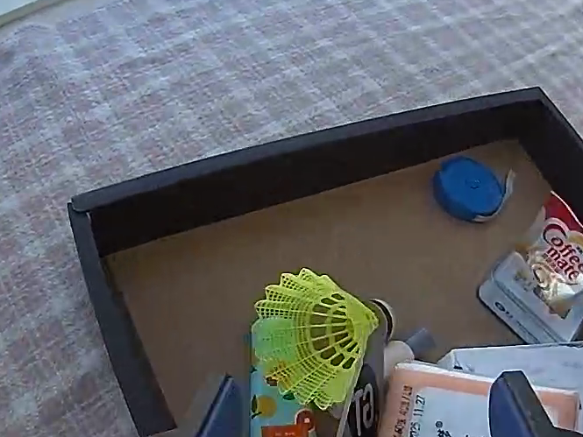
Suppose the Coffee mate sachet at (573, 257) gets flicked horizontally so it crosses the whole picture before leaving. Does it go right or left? Left.
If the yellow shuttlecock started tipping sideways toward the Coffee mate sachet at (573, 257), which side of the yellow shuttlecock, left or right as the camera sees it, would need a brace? Right.
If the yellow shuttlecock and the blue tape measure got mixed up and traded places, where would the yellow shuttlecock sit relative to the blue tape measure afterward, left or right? Right.
